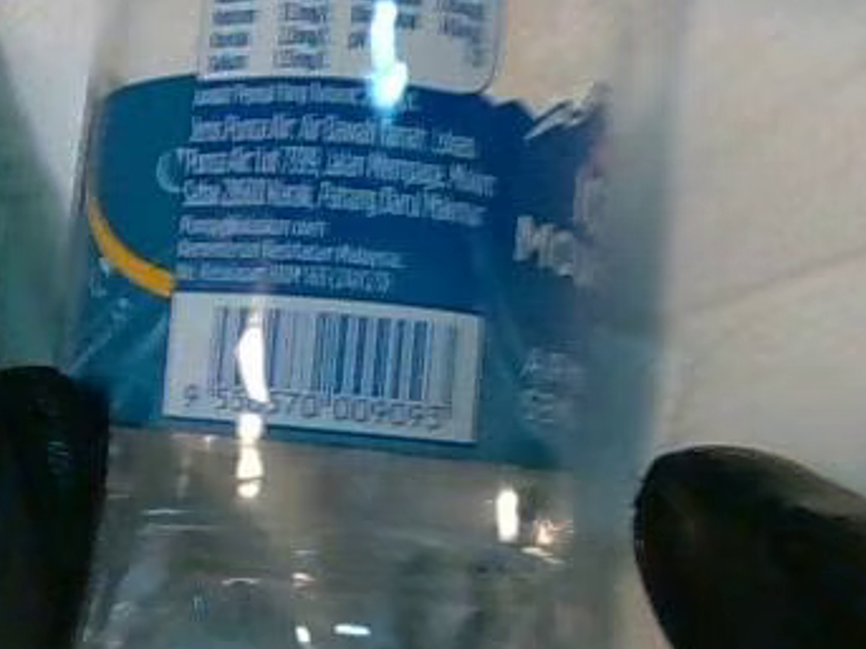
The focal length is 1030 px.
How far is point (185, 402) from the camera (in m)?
0.099
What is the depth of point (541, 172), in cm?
10.3
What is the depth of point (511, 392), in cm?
9.9
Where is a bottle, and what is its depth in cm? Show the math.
Position in the image: (367, 18)
Endpoints: (102, 388), (577, 410)
Apparent span = √((577 - 102)² + (410 - 388)²) = 476 px
Actual span ≈ 4.8 cm
Distance = focal length · actual span / apparent span = 1030 · 4.8 / 476 = 10.4 cm
